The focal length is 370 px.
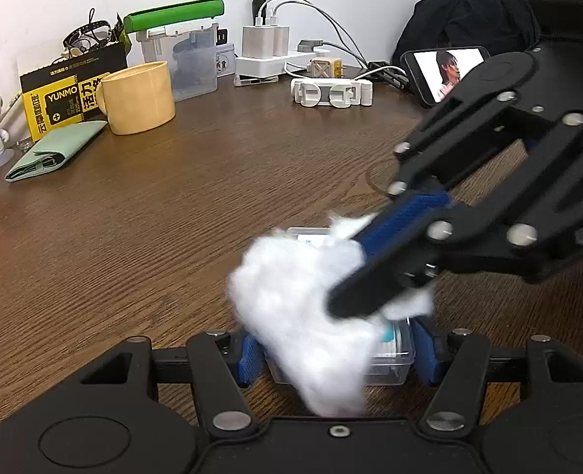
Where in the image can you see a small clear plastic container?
(393, 359)

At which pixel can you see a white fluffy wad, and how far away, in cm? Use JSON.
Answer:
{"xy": [301, 296], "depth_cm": 11.9}

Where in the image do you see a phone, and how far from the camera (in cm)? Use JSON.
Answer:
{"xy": [448, 70], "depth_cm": 37.6}

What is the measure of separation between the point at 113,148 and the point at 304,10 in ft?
2.05

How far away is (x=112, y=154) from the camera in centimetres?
37.5

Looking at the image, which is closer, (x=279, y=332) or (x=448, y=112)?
(x=279, y=332)

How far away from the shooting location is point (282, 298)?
4.67 inches

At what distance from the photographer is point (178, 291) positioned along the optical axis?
7.69 inches

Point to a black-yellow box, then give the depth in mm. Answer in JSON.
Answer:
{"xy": [70, 95], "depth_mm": 478}

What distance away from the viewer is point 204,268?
0.21m

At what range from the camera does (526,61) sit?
12.7cm

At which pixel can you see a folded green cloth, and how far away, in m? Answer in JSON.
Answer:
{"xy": [56, 148], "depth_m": 0.358}

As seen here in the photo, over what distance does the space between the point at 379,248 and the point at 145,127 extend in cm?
39.8

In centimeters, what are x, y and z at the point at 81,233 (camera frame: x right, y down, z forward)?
(-16.5, -0.1, 25.0)

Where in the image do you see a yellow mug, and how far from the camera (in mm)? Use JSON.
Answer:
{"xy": [136, 98], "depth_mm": 396}

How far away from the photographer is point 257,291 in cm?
12.0

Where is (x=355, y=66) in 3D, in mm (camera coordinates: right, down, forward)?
(117, -329, 642)

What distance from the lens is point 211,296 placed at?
0.625 ft

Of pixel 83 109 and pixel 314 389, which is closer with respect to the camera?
pixel 314 389

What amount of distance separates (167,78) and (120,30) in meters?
0.20

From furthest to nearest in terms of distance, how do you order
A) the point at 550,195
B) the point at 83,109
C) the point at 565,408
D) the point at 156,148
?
the point at 83,109
the point at 156,148
the point at 550,195
the point at 565,408

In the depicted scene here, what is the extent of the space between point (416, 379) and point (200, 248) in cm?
14.9

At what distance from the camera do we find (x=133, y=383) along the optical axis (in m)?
0.07
